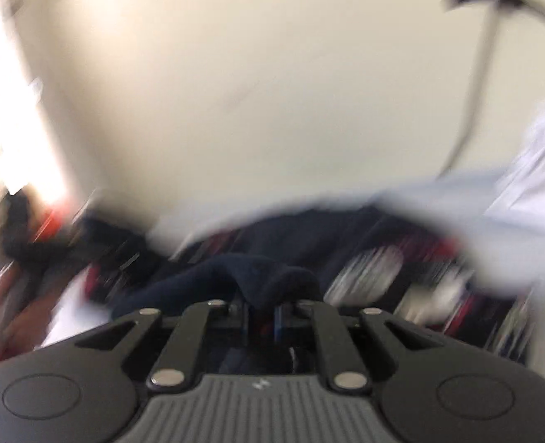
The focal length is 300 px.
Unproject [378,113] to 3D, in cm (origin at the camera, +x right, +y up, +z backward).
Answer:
(18.3, 18.3, -48.0)

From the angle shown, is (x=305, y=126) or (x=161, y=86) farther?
(x=161, y=86)

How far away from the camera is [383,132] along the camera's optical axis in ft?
1.618

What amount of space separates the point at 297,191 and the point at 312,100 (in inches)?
7.99

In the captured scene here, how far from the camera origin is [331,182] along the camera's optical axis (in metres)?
0.602

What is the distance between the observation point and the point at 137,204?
1.020 meters

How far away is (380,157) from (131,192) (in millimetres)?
848

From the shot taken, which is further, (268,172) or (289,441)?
(268,172)

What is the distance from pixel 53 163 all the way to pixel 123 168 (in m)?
0.257

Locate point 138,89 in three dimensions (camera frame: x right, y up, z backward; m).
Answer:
(-0.370, 0.368, -0.734)

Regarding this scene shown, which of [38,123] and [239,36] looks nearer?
[239,36]

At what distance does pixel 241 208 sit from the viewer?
660 millimetres

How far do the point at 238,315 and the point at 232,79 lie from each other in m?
0.595

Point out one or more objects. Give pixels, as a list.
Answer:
- garment (249, 277)

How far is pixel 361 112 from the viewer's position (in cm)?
49.5

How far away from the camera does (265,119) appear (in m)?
0.603

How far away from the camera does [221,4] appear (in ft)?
1.631

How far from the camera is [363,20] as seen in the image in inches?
15.84
